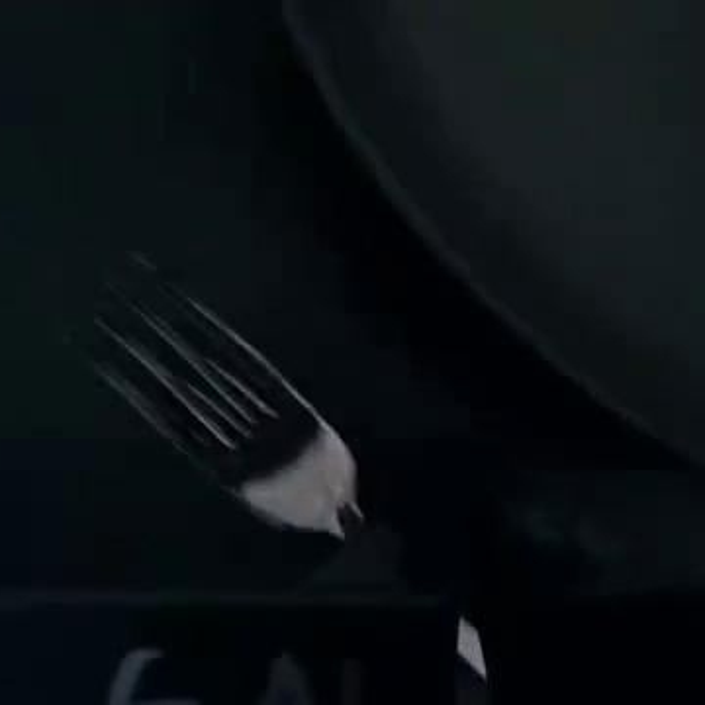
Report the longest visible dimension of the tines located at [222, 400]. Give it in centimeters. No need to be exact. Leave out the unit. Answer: 5
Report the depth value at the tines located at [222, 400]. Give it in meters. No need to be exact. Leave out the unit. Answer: 0.12
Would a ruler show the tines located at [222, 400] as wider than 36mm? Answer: No.
